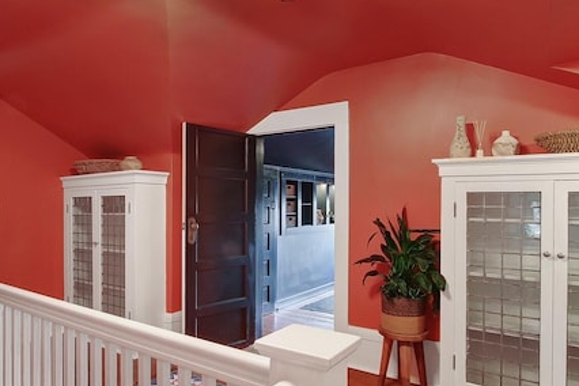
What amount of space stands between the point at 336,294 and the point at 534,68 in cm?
192

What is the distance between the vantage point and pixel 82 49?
2.57 m

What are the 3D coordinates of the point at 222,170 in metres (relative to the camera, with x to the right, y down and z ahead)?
(-0.56, -0.18, 3.42)

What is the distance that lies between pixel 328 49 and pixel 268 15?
0.63m

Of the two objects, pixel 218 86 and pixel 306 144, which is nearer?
pixel 218 86

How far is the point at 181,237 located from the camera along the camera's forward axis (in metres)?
3.26

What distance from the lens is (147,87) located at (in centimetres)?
280

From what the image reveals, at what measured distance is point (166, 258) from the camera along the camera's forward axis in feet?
10.6

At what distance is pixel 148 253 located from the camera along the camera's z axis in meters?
3.13

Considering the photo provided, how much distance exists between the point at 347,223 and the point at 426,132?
84cm

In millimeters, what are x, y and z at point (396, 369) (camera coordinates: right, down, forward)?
(731, 1235, 2992)

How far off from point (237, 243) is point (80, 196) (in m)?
1.43

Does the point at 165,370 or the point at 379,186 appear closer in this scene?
the point at 165,370

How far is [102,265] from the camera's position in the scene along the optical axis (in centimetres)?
331

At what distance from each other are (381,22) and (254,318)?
99.3 inches

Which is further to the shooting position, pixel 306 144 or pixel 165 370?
pixel 306 144

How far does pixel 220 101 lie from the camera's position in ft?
10.4

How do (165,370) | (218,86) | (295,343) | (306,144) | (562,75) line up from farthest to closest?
(306,144) > (218,86) > (562,75) > (165,370) > (295,343)

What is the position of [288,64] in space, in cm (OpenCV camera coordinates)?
(-2, -91, 309)

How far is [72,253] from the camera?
3549 mm

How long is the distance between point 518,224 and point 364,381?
141 cm

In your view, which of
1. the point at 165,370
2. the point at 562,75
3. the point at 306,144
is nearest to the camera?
the point at 165,370

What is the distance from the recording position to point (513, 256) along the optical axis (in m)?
2.48
